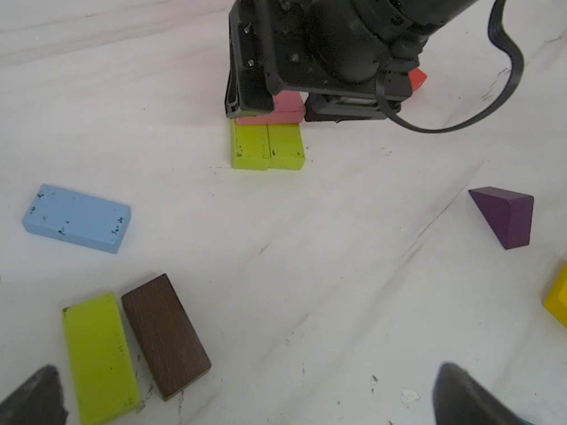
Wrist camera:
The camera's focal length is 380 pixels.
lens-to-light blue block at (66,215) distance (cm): 24.8
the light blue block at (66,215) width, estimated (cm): 3.1
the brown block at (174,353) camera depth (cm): 21.5
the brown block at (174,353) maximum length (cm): 6.0
